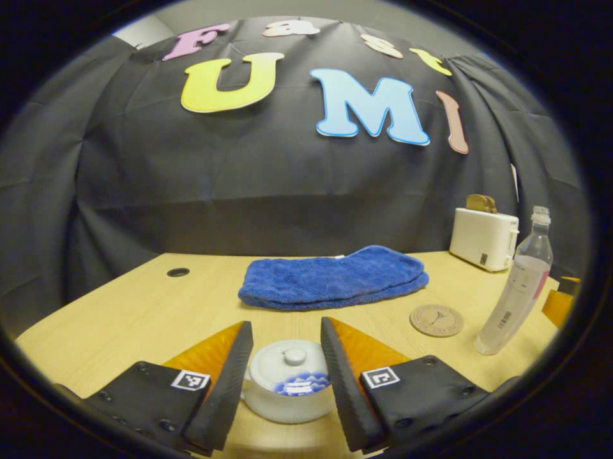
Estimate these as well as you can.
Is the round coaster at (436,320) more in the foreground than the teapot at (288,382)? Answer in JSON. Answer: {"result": false}
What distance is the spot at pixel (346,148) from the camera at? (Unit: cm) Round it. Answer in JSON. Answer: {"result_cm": 53}
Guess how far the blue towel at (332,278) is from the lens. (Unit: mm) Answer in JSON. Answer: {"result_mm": 351}
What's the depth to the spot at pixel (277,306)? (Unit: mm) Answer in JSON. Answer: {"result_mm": 295}
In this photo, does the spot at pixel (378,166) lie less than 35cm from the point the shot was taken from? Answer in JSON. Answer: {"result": false}
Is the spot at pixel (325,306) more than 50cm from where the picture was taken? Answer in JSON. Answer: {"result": false}
